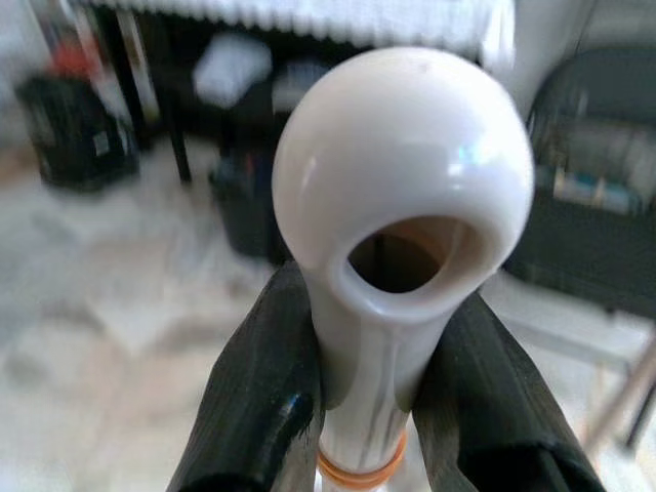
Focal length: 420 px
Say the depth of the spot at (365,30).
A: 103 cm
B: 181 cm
A
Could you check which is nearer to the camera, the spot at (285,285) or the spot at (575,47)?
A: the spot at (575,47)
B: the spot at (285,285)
B
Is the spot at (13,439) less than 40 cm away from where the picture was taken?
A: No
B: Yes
A
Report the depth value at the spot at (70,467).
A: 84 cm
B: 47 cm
A
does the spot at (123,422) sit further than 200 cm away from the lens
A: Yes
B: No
B
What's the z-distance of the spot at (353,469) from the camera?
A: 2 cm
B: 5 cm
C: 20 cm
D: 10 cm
D
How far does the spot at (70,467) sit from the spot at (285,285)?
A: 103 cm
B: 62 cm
A
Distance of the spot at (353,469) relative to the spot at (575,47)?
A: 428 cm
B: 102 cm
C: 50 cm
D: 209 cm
B
